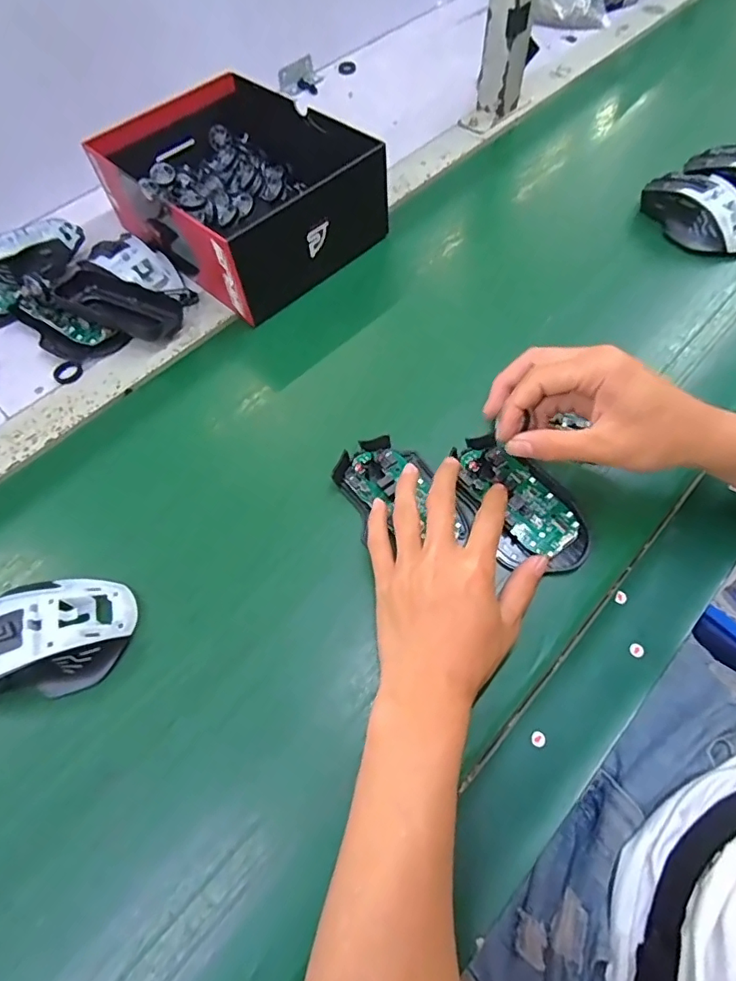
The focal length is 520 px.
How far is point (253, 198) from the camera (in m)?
0.48
